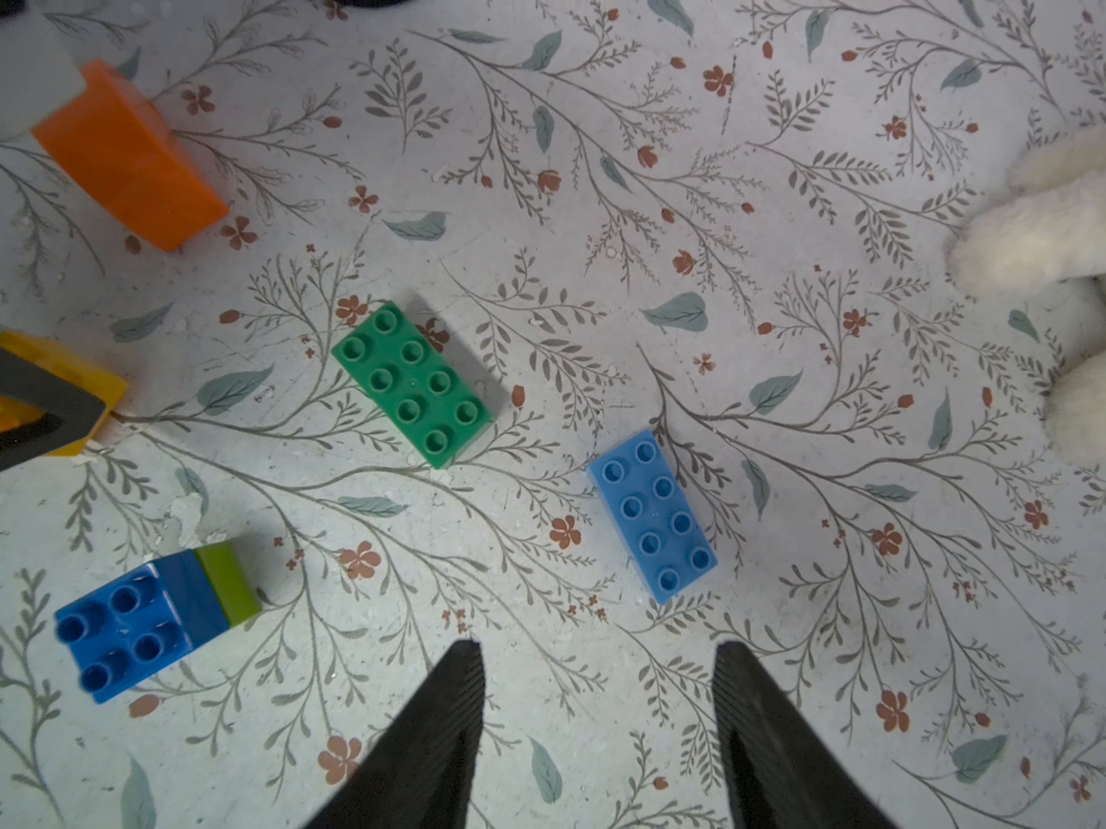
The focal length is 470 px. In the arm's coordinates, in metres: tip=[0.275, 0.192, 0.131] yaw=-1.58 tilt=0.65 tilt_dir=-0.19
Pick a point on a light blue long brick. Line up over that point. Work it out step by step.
Light blue long brick: at (652, 514)
Going straight down, the gripper lands at: (563, 572)
Gap right in the image ≈ 0.037 m
Gap up in the image ≈ 0.025 m
Image right, in the arm's axes = (cos(yaw), sin(yaw)) = (cos(-1.58), sin(-1.58)) = (-0.009, -1.000)
Image up, in the arm's axes = (-sin(yaw), cos(yaw)) = (1.000, -0.009)
Move = gap right × image right + gap up × image up = 0.037 × (-0.009, -1.000) + 0.025 × (1.000, -0.009) = (0.025, -0.037) m
Target = tip + move = (0.275, 0.192) + (0.025, -0.037) = (0.300, 0.155) m
Length of the move = √(0.025² + (-0.037)²) = 0.045 m
Lined up to begin with (within 0.02 m)? 0.045 ≥ 0.02, so no
